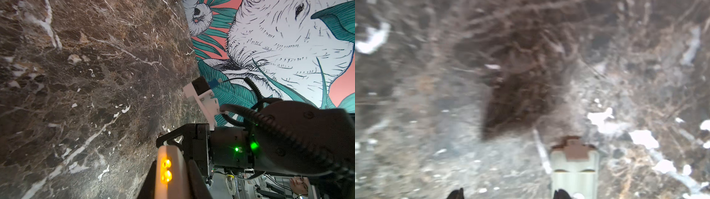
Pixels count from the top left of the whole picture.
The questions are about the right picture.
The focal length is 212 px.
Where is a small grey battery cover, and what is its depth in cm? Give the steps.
Position in the image: (574, 170)
Edge pixels: (551, 179), (597, 183)
Size in the image = sqrt((597 - 551)^2 + (183 - 179)^2) = 46 px
Actual size ≈ 2.5 cm
Distance from the camera = focal length * actual size / size in the image = 212 * 2.5 / 46 = 11.5 cm
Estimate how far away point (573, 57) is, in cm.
9.8
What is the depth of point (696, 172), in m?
0.11
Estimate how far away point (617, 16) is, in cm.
9.1
